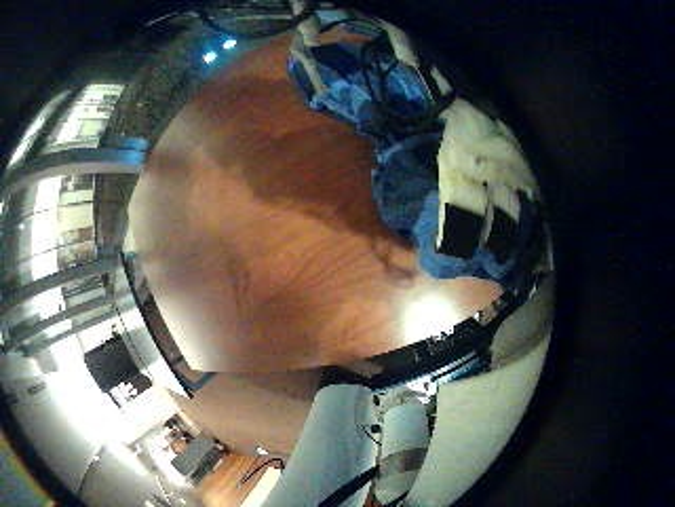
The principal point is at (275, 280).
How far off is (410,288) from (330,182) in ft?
0.48

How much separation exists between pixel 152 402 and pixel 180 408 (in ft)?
3.24

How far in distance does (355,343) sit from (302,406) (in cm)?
159.3

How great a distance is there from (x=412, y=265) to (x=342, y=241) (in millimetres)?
83

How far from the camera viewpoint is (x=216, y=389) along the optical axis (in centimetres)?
191.6

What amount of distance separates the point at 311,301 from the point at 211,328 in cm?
22.0

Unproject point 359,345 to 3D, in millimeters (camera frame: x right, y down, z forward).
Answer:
(112, 85, 183)

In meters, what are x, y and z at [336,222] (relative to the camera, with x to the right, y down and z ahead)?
(0.068, -0.064, 0.162)

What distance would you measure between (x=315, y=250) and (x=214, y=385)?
97.08 inches

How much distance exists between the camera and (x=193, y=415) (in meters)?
3.04

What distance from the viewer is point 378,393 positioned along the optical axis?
230mm

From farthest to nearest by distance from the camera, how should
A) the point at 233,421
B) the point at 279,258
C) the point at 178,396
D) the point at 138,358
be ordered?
1. the point at 178,396
2. the point at 233,421
3. the point at 138,358
4. the point at 279,258

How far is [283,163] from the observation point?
0.17 m

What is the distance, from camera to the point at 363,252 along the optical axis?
15.7 cm

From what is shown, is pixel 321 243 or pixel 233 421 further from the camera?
pixel 233 421

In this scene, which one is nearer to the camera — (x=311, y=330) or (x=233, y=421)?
(x=311, y=330)

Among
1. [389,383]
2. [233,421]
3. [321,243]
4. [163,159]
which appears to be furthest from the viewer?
[233,421]

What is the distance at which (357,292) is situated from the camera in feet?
0.56

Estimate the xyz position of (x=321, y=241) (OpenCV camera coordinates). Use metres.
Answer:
(0.054, -0.045, 0.174)

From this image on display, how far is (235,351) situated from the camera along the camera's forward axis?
295 mm

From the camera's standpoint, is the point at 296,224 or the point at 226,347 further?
the point at 226,347

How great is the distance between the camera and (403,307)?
149 mm

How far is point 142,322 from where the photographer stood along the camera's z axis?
0.59m
